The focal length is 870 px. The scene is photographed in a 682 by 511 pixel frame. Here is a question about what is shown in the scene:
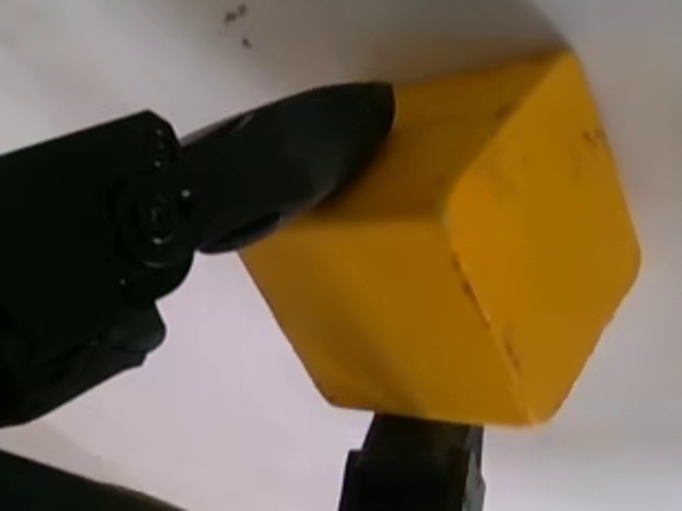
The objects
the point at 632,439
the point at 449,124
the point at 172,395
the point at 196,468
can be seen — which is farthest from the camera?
the point at 196,468

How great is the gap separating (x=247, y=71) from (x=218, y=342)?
0.158m

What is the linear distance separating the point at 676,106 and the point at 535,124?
32 mm

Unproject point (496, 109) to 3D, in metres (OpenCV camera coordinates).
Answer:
(0.023, -0.021, 0.134)

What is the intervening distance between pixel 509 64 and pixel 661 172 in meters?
0.035

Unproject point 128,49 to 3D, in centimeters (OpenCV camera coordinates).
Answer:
(-5.1, -4.9, 20.9)

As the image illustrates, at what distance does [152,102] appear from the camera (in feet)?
0.725

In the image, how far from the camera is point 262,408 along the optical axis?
14.48 inches

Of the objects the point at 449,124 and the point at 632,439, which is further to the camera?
the point at 632,439

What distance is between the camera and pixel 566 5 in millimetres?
148

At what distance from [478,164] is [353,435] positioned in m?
0.236

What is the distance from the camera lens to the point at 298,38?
0.181 meters

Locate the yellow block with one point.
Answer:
[460, 254]

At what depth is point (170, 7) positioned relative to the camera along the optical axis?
19.1cm

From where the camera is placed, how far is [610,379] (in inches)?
8.85

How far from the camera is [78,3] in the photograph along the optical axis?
20.4 cm

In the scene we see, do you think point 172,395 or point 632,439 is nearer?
point 632,439

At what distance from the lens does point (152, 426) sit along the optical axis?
0.480 metres
